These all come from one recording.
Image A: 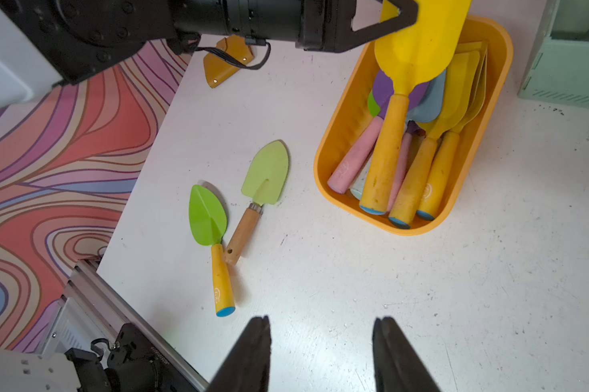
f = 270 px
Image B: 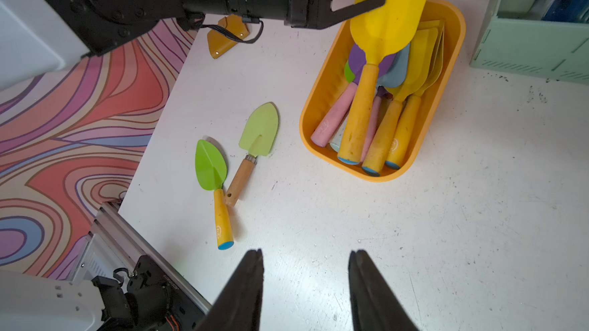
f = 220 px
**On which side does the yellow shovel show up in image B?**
right

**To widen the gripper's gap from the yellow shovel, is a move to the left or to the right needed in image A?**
left

